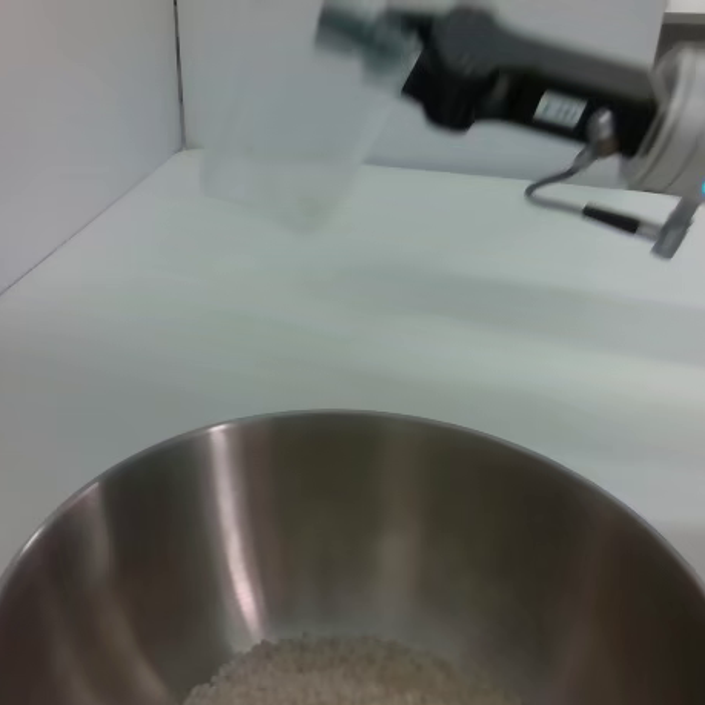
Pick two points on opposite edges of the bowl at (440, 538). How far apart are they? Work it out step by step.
Physical size ≈ 21.6 cm
Edge pixels: (5, 574), (691, 574)
Apparent size = 691 − 5 = 686 px
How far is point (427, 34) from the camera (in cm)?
43.9
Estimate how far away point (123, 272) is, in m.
0.672
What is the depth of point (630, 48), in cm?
71.6
